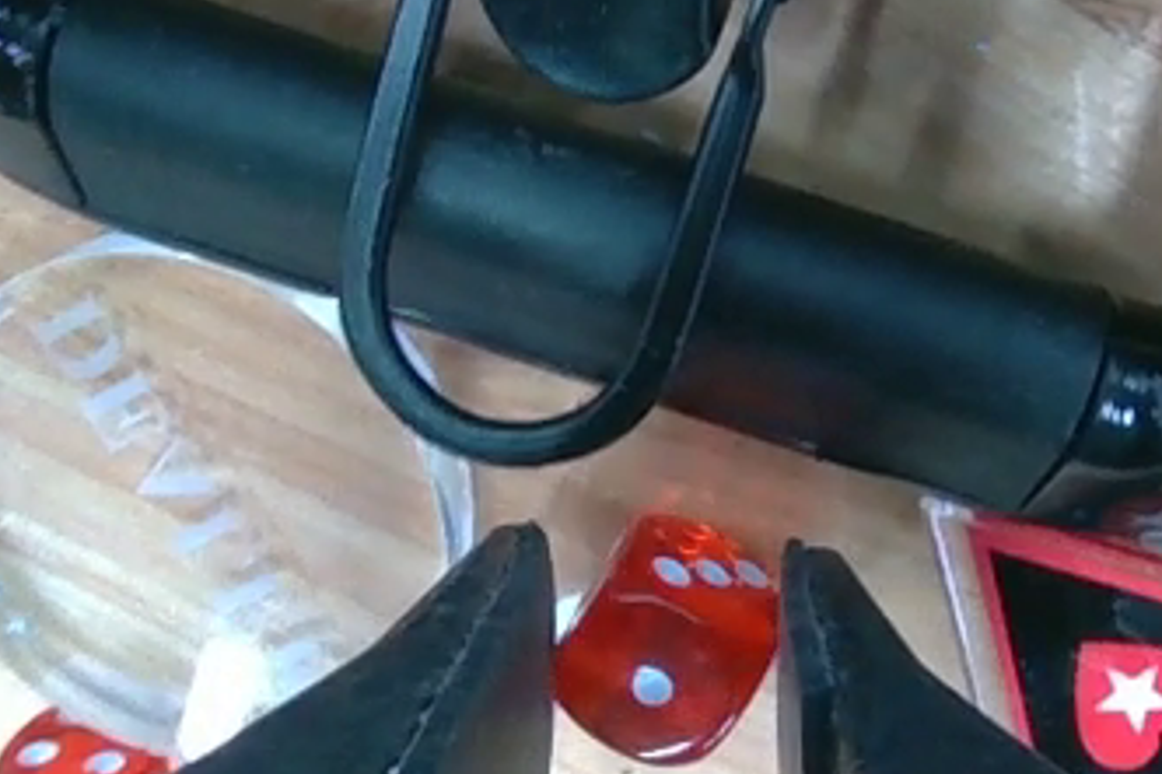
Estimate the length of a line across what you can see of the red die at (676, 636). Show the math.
Physical size ≈ 2.2 cm
Opposite edges: (612, 744), (733, 542)
Size in pixels = √((733 − 612)² + (744 − 542)²) = 235 px
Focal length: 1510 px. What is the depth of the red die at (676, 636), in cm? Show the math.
Depth = focal length × physical size / size in pixels = 1510 × 2.2 / 235 = 14.1 cm
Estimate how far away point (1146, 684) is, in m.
0.14
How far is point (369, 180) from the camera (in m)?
0.12
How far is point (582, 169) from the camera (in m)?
0.12
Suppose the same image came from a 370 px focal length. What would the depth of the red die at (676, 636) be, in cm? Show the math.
Depth = focal length × physical size / size in pixels = 370 × 2.2 / 235 = 3.5 cm
